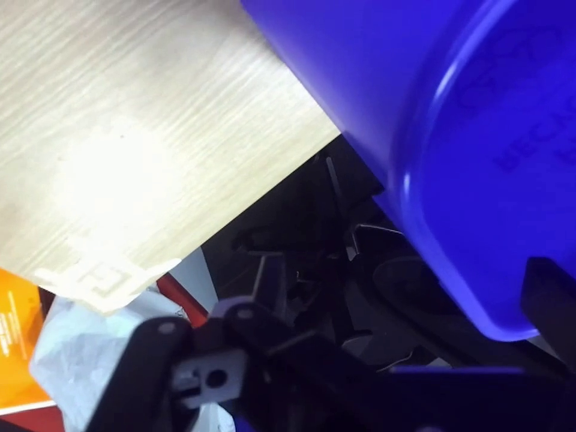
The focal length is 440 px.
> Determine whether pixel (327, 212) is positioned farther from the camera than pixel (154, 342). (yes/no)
yes
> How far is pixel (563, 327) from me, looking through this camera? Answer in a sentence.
The depth of pixel (563, 327) is 129 millimeters.
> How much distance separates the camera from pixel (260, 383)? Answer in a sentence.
From the viewpoint of this photo, pixel (260, 383) is 112 millimeters away.
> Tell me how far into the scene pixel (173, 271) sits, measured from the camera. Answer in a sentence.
Relative to the camera, pixel (173, 271) sits at a depth of 829 millimeters.
